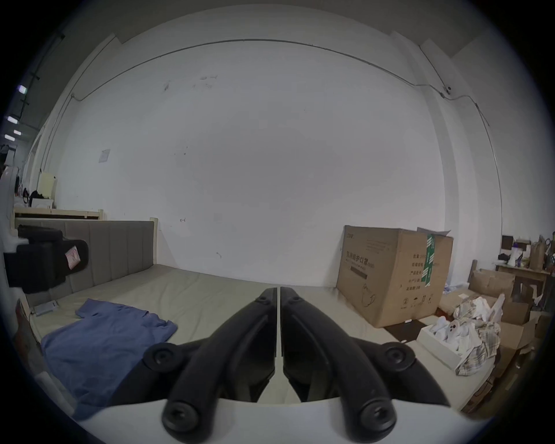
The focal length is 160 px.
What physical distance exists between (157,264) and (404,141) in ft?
8.48

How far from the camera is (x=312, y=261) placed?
1202mm

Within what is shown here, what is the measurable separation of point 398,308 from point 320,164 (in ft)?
3.61

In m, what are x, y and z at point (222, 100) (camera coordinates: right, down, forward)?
(-0.498, -1.114, 1.175)

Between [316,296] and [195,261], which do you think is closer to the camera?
[316,296]

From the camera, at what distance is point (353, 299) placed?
88.7 centimetres

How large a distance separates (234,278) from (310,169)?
1.01 m

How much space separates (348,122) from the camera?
3.938 ft

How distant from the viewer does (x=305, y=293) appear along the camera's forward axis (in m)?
1.03

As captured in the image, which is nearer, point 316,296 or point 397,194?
point 316,296

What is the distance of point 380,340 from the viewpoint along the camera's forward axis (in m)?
0.49

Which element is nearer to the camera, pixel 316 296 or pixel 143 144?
pixel 316 296

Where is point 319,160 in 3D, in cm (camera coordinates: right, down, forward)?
(33.3, -48.6, 120.3)

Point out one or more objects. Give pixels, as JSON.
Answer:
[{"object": "blue short-sleeved shirt", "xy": [102, 336]}]

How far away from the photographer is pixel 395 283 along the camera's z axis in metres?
0.60

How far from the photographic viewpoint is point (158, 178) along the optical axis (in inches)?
45.19

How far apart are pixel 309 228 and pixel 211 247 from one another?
0.75 meters

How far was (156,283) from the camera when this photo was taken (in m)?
0.79
